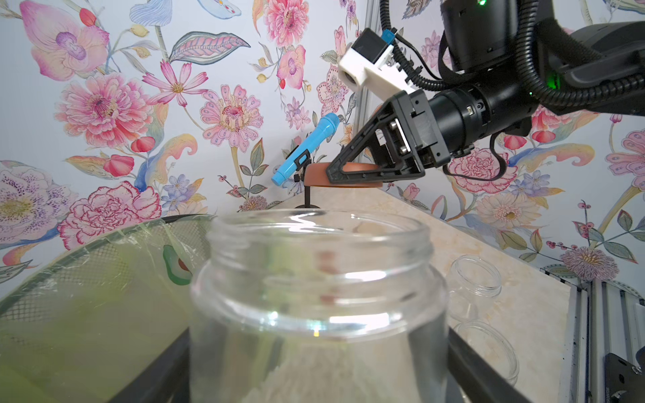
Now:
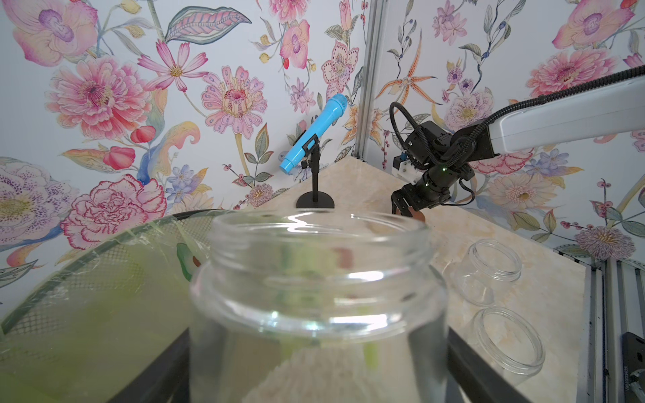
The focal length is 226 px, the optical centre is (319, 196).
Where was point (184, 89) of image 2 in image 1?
[185, 104]
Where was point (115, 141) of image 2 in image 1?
[116, 149]
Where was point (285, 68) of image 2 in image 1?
[281, 87]
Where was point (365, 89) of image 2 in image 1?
[359, 109]
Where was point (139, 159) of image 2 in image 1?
[138, 167]
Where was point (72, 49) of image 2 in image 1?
[83, 66]
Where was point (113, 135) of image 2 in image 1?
[115, 144]
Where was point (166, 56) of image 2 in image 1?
[169, 74]
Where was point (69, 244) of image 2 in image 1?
[63, 246]
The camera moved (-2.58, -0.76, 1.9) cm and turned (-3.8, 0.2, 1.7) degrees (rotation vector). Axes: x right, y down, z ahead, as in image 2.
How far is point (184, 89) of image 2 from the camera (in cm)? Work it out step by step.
In image 1: (185, 104)
Lens distortion: small
Corrected for the turn = (185, 104) rotated by (3.8, -0.2, -1.7) degrees = (177, 90)
Parallax in x = 177 − 184 = -7 px, too small to triangulate
Depth by eye ≈ 41.9 cm
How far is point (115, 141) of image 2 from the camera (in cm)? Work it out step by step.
In image 1: (116, 149)
Lens distortion: small
Corrected for the turn = (116, 149) rotated by (3.8, -0.2, -1.7) degrees = (110, 139)
Parallax in x = 110 − 115 = -5 px, too small to triangulate
Depth by eye ≈ 37.7 cm
